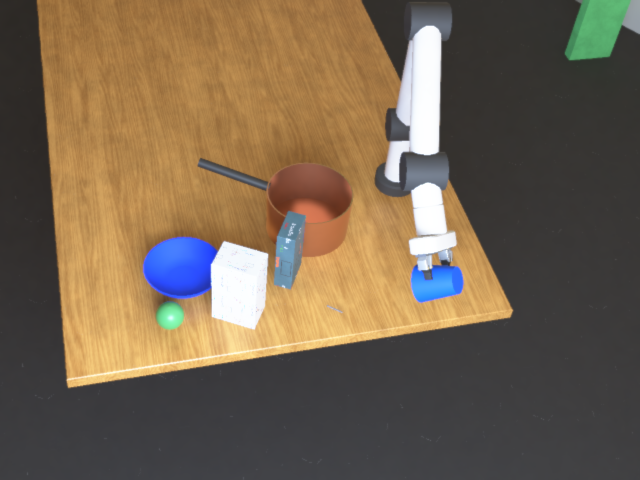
What's the depth of the spot at x=233, y=273 in this frame? Tell me briefly. 1.83 meters or so.
Estimate the camera's range to the cup near x=439, y=284. Answer in a sentence. It's roughly 1.82 meters from the lens.
which of the spot at x=286, y=192 and the box near x=239, y=284 does the camera see from farther away
Tell me briefly. the spot at x=286, y=192
Give me the direct distance from the box near x=239, y=284 to the cup near x=439, y=284. Tell me briefly. Around 0.41 meters.
Work out whether the spot at x=398, y=151 or the spot at x=254, y=286 is the more distant one. Answer in a sentence. The more distant is the spot at x=398, y=151.
How far does the bowl near x=180, y=267 sit from the pot near x=305, y=197? Tell me briefly. Roughly 0.37 meters in a straight line.
From the camera, how far is the spot at x=387, y=177? Answer in a sentence. I'd estimate 2.25 meters.
